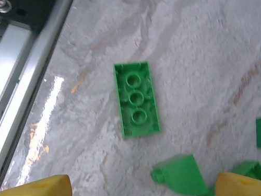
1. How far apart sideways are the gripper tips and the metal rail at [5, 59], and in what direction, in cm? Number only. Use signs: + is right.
-12.5
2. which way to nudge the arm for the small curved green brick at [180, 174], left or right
right
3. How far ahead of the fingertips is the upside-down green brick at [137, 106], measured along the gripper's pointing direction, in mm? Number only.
92
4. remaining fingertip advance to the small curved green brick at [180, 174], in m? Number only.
0.049
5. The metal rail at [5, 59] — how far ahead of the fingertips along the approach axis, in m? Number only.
0.117
